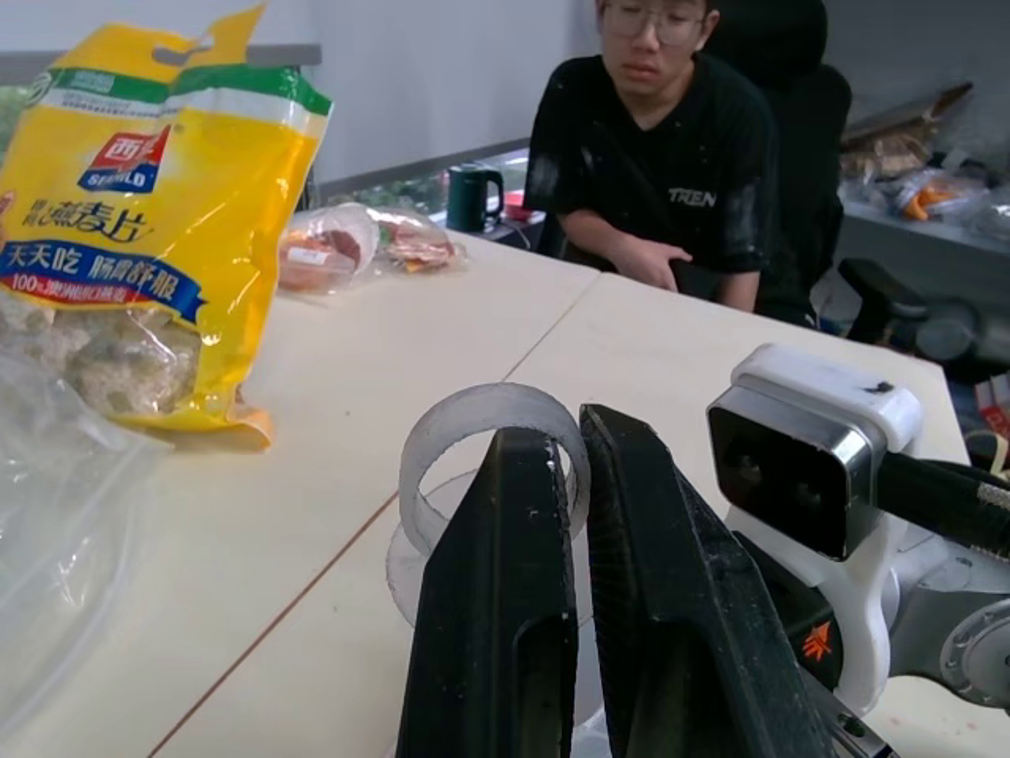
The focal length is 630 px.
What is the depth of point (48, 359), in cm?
38.0
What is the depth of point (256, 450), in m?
0.422
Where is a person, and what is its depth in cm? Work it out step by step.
Pixel: (679, 142)
Edges: (540, 104), (777, 169)
Size in the image = √((777 − 540)² + (169 − 104)²) = 246 px
True size ≈ 41.7 cm
Depth = focal length × true size / size in the image = 630 × 41.7 / 246 = 106.8 cm
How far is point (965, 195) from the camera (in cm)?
129.5
